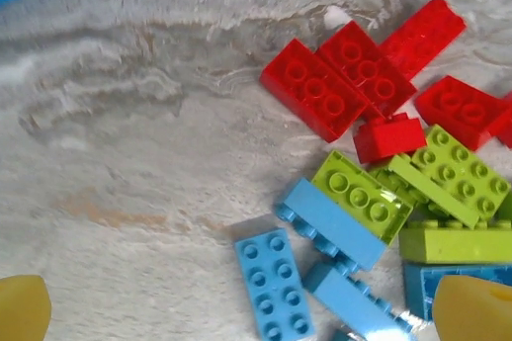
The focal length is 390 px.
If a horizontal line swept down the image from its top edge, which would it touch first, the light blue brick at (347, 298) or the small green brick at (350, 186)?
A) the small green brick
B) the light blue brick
A) the small green brick
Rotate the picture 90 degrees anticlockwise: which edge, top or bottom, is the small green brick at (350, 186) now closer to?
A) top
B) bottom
A) top
